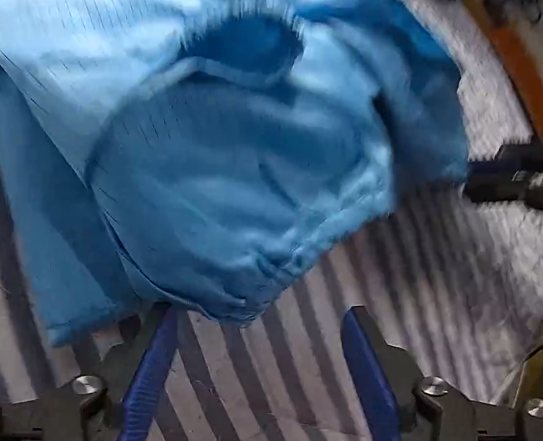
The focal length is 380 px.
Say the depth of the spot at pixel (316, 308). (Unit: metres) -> 0.188
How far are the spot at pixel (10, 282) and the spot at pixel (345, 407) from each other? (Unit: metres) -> 0.168
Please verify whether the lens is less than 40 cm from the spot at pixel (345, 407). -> Yes
